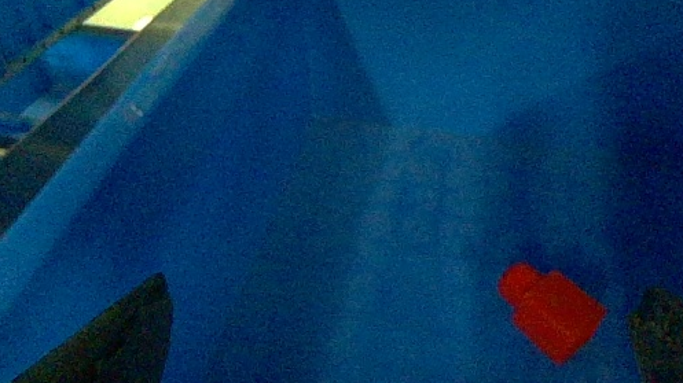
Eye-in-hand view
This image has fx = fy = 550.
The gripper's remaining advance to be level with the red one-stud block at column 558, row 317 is 15.1 centimeters.
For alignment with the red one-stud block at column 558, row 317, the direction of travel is right.
